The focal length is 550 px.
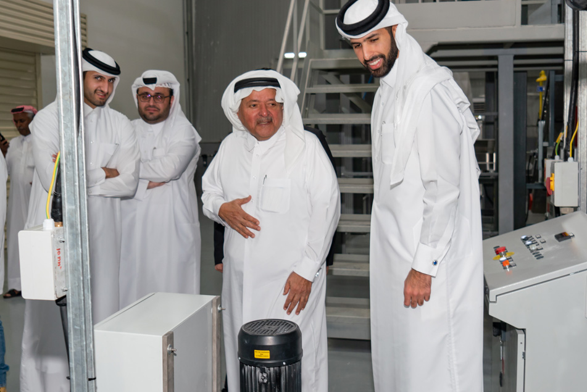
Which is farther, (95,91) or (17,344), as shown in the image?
(17,344)

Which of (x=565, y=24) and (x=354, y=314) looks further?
(x=354, y=314)

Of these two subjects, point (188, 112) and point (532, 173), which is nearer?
point (532, 173)

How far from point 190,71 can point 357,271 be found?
8835 millimetres

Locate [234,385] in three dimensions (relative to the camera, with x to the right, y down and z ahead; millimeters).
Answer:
(-273, 873, 2557)

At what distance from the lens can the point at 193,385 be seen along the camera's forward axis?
5.22 ft

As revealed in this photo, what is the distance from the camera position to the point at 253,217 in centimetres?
246

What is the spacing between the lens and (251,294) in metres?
2.46

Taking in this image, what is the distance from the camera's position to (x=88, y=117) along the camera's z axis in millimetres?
3008

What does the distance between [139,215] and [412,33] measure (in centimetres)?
243

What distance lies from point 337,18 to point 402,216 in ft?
2.63

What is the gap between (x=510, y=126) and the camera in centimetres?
398

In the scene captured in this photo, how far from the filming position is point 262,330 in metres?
1.67

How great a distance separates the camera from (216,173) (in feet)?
8.86

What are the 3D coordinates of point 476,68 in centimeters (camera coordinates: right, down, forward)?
(200, -139, 600)

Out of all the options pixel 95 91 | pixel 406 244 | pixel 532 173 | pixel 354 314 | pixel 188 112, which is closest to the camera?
pixel 406 244

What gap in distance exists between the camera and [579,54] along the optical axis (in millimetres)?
2965

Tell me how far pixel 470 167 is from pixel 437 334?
640 millimetres

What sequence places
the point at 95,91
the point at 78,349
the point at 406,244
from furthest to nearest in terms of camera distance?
1. the point at 95,91
2. the point at 406,244
3. the point at 78,349

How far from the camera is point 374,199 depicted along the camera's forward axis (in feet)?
7.33

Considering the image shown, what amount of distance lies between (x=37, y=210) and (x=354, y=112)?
564 centimetres

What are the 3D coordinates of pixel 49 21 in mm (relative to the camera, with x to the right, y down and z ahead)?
(-3146, -2247, 7152)

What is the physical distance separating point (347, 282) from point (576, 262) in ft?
12.3
